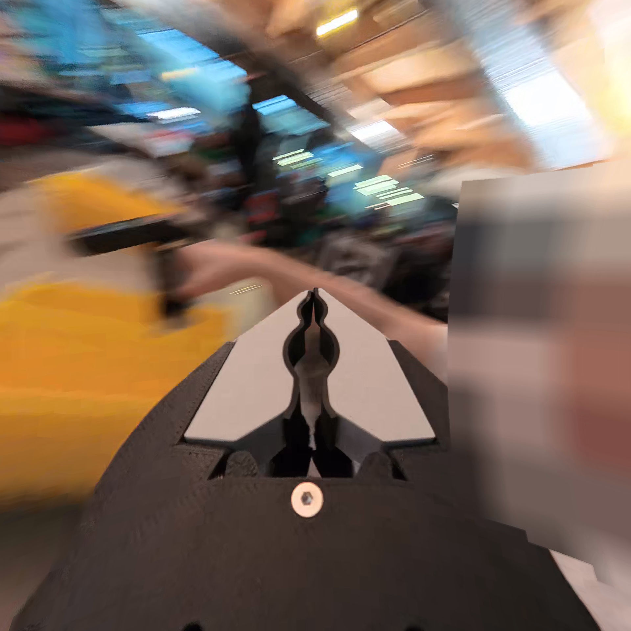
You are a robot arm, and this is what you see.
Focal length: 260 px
<question>The yellow bin at (x=85, y=358) is how far from the camera?</question>
<answer>0.39 metres.</answer>
<question>Please report the distance between the lens and the point at (x=445, y=6).</question>
<answer>2.02 metres.</answer>
<question>Which one is deeper in the image, the point at (x=177, y=435) or the point at (x=525, y=28)?</question>
<answer>The point at (x=525, y=28).</answer>
<question>How far are the point at (x=445, y=6) and the yellow bin at (x=85, y=358) from each other?</question>
<answer>3.21 metres.</answer>
